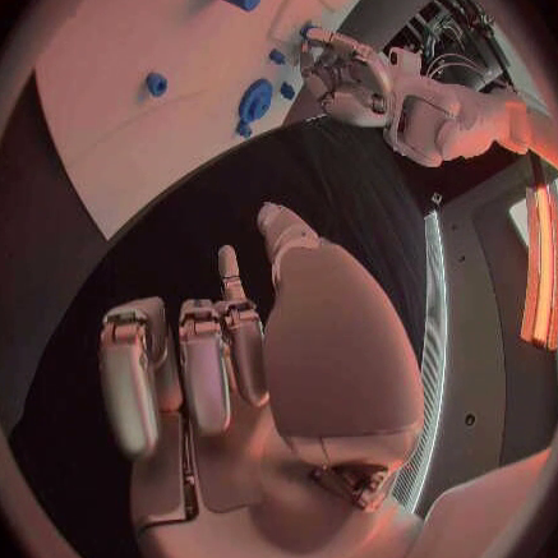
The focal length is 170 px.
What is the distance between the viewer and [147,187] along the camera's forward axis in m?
0.165

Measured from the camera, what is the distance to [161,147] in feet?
0.467

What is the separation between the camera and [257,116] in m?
0.225

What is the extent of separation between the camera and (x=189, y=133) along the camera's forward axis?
16.5cm

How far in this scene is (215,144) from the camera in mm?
230

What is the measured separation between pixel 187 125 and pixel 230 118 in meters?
0.081

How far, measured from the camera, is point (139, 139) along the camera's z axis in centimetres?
10.9

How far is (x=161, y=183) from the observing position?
186mm

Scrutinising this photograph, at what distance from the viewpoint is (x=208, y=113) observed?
6.48 inches

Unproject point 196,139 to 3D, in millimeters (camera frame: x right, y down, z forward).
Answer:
(-109, -149, 185)

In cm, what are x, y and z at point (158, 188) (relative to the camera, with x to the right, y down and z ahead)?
(-16.3, -10.0, 18.8)

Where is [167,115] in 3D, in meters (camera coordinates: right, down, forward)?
(-0.108, -0.130, 0.118)

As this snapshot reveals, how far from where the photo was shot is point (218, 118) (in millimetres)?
188
